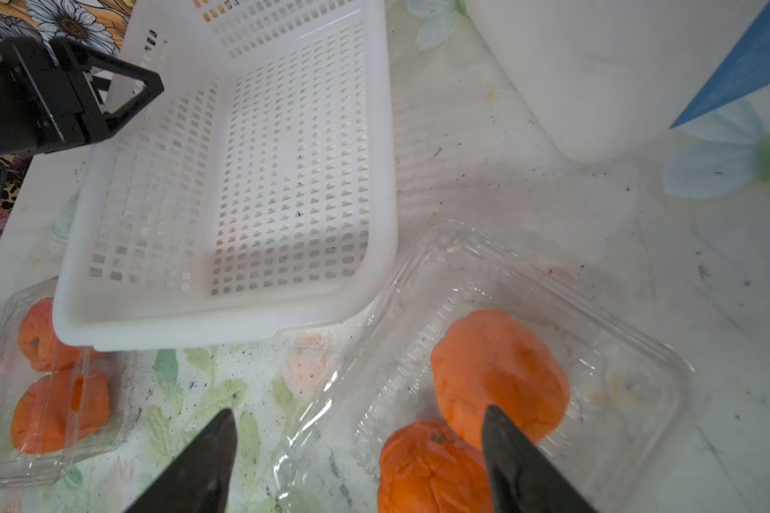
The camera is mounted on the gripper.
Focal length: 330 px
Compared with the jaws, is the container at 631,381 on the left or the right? Right.
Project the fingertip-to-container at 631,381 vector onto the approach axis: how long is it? Roughly 66 millimeters.
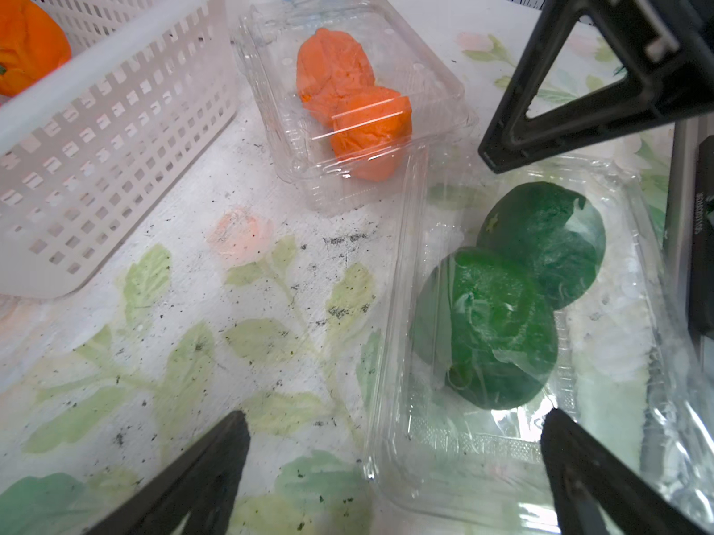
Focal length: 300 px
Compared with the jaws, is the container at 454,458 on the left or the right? Right.
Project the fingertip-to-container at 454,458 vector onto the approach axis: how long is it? Roughly 33 millimeters.
